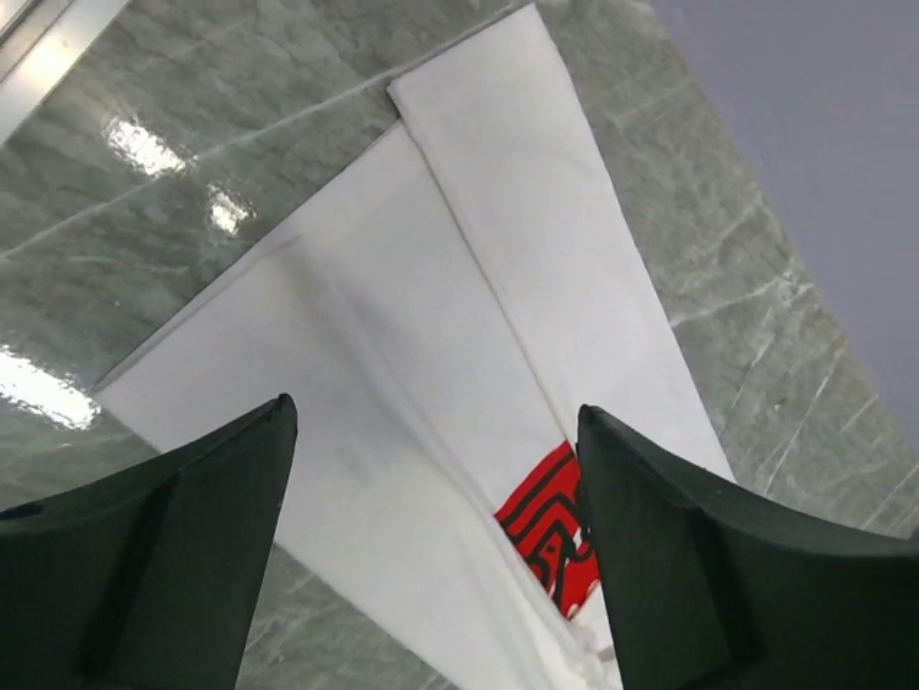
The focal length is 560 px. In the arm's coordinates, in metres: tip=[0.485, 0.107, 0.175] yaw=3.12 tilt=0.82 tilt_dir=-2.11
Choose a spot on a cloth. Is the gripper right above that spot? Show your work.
Cloth: pixel (457, 295)
Going straight down, the gripper lands at: (306, 329)
Offset right in the picture: about 0.085 m
Offset up in the picture: about 0.015 m
Picture right, in the arm's axes = (cos(yaw), sin(yaw)) = (cos(3.12), sin(3.12)) = (-1.000, 0.022)
Picture up, in the arm's axes = (-sin(yaw), cos(yaw)) = (-0.022, -1.000)
Move = offset right * picture right + offset up * picture up = 0.085 * (-1.000, 0.022) + 0.015 * (-0.022, -1.000) = (-0.085, -0.013) m
Goal = tip + move = (0.485, 0.107) + (-0.085, -0.013) = (0.400, 0.094) m
Distance to move = sqrt((-0.085)^2 + (-0.013)^2) = 0.086 m
Lined up (within 0.02 m)? 0.086 >= 0.02, so no
